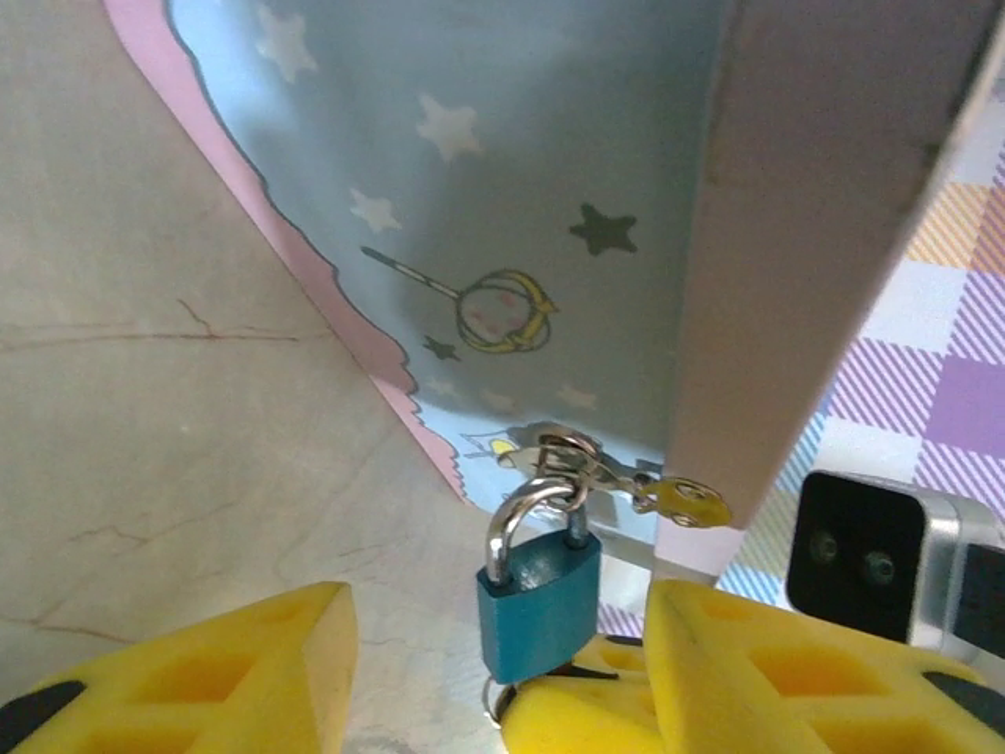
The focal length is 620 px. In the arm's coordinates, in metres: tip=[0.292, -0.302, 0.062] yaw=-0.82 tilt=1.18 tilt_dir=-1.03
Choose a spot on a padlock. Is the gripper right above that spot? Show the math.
Padlock: at (539, 588)
Where the gripper would land: (266, 525)
Gap right in the picture ≈ 0.017 m
Gap up in the picture ≈ -0.016 m
Picture right, in the arm's axes = (cos(yaw), sin(yaw)) = (cos(-0.82), sin(-0.82)) = (0.682, -0.731)
Picture up, in the arm's axes = (-sin(yaw), cos(yaw)) = (0.731, 0.682)
Move = gap right * picture right + gap up * picture up = 0.017 * (0.682, -0.731) + (-0.016) * (0.731, 0.682) = (0.000, -0.023) m
New position = tip + move = (0.292, -0.302) + (0.000, -0.023) = (0.292, -0.325) m
Distance to move = sqrt(0.000^2 + (-0.023)^2) = 0.023 m
Lined up (within 0.02 m)? 0.023 >= 0.02, so no
